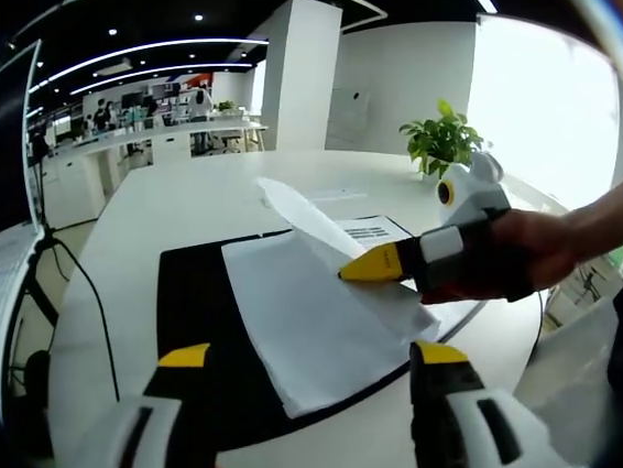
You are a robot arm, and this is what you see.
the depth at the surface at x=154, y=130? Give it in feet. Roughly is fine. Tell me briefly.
Seen from the camera, the surface at x=154, y=130 lies at a depth of 7 feet.
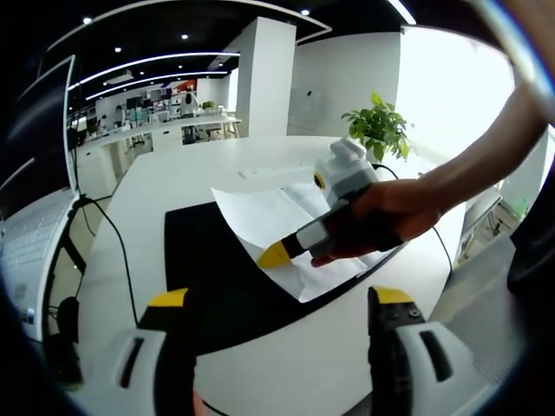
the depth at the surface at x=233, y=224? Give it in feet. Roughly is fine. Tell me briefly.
Seen from the camera, the surface at x=233, y=224 lies at a depth of 1 foot.
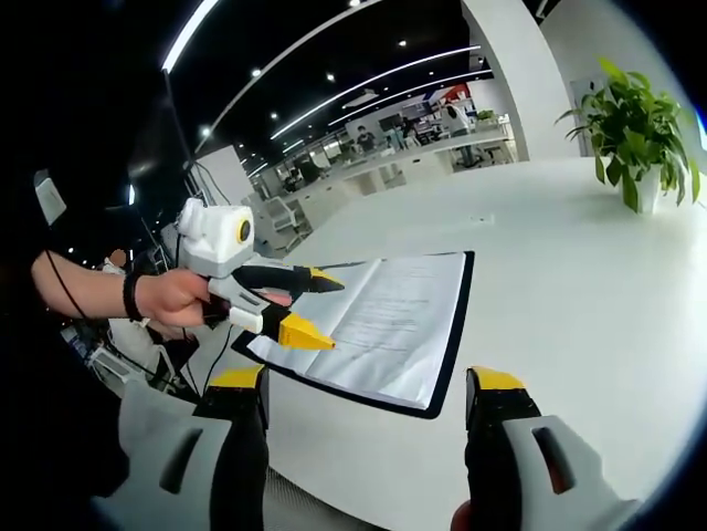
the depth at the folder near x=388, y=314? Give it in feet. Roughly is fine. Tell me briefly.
Seen from the camera, the folder near x=388, y=314 lies at a depth of 1 foot.
